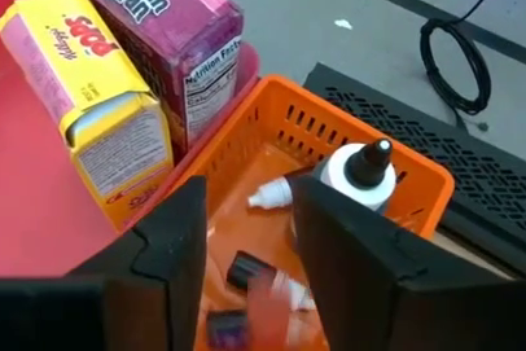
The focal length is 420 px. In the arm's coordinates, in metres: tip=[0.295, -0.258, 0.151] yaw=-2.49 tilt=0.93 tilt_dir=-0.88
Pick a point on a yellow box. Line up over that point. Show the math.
Yellow box: at (96, 106)
Spot straight below the gripper: (239, 294)
Error right in the image ~ -0.051 m
Error up in the image ~ 0.040 m
Image right, in the arm's axes = (cos(yaw), sin(yaw)) = (cos(-2.49), sin(-2.49)) = (-0.795, -0.606)
Image up, in the arm's axes = (-sin(yaw), cos(yaw)) = (0.606, -0.795)
Move = error right * image right + error up * image up = -0.051 * (-0.795, -0.606) + 0.040 * (0.606, -0.795) = (0.065, -0.001) m
Goal = tip + move = (0.295, -0.258) + (0.065, -0.001) = (0.360, -0.259) m
Distance to move = sqrt(0.065**2 + (-0.001)**2) = 0.065 m
Lined up before moving (within 0.02 m)? 0.065 >= 0.02, so no
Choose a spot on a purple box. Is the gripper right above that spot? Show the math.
Purple box: at (174, 14)
Spot straight below the gripper: (239, 294)
Error right in the image ~ -0.026 m
Error up in the image ~ 0.086 m
Image right, in the arm's axes = (cos(yaw), sin(yaw)) = (cos(-2.49), sin(-2.49)) = (-0.795, -0.606)
Image up, in the arm's axes = (-sin(yaw), cos(yaw)) = (0.606, -0.795)
Move = error right * image right + error up * image up = -0.026 * (-0.795, -0.606) + 0.086 * (0.606, -0.795) = (0.073, -0.053) m
Goal = tip + move = (0.295, -0.258) + (0.073, -0.053) = (0.368, -0.311) m
Distance to move = sqrt(0.073**2 + (-0.053)**2) = 0.090 m
Lined up (within 0.02 m)? 0.090 >= 0.02, so no
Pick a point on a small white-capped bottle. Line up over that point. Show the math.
Small white-capped bottle: at (359, 172)
Spot straight below the gripper: (239, 294)
Error right in the image ~ 0.046 m
Error up in the image ~ 0.027 m
Image right, in the arm's axes = (cos(yaw), sin(yaw)) = (cos(-2.49), sin(-2.49)) = (-0.795, -0.606)
Image up, in the arm's axes = (-sin(yaw), cos(yaw)) = (0.606, -0.795)
Move = error right * image right + error up * image up = 0.046 * (-0.795, -0.606) + 0.027 * (0.606, -0.795) = (-0.020, -0.049) m
Goal = tip + move = (0.295, -0.258) + (-0.020, -0.049) = (0.275, -0.307) m
Distance to move = sqrt((-0.020)**2 + (-0.049)**2) = 0.053 m
Lined up before moving (within 0.02 m)? 0.053 >= 0.02, so no
